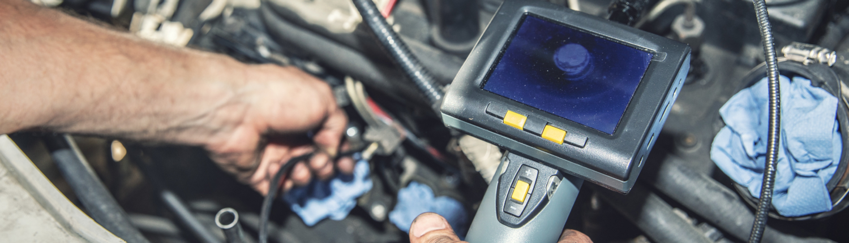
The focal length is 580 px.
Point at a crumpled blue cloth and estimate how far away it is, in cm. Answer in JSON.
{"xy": [794, 149], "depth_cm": 32.8}
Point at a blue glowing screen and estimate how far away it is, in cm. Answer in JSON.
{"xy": [569, 73], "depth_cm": 31.6}
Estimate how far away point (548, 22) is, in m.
0.335
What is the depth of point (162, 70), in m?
0.441
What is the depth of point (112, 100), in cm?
41.3
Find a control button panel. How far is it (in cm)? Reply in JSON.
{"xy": [536, 125], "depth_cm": 29.7}
